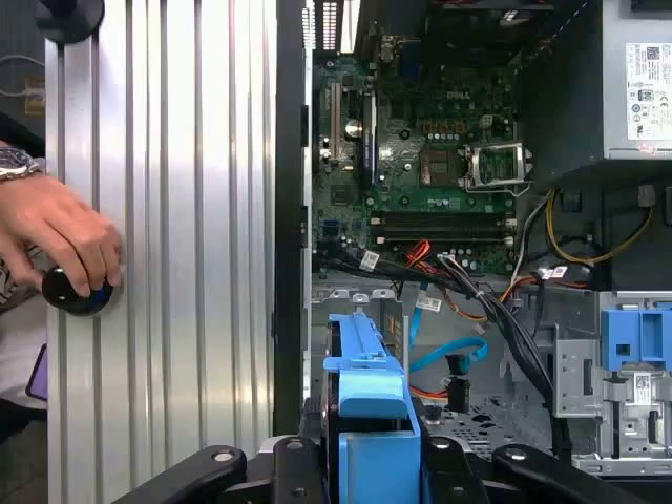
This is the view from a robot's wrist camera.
**Question:** How far does the camera sit from the carrier seen at (368, 403)?
(A) 0.061 metres (B) 0.110 metres
**Answer:** B

**Question:** how far between the point at (454, 335) and the carrier seen at (368, 403)
(A) 0.395 metres (B) 0.255 metres
**Answer:** A

**Question:** Say the depth of the point at (46, 273).
(A) 0.427 metres (B) 0.270 metres
**Answer:** A

**Question:** In three-dimensional space, how far apart are the point at (46, 273) and the point at (656, 29)?
(A) 0.394 metres (B) 0.599 metres (C) 0.913 metres (D) 1.389 metres
**Answer:** B

**Question:** In this image, is the point at (21, 70) over 3 metres away from the camera?
(A) Yes (B) No
**Answer:** B

**Question:** If you stretched a string from the point at (583, 235) straight to the point at (218, 70), how long would it be?
(A) 0.464 metres (B) 2.118 metres (C) 0.217 metres (D) 0.991 metres
**Answer:** A

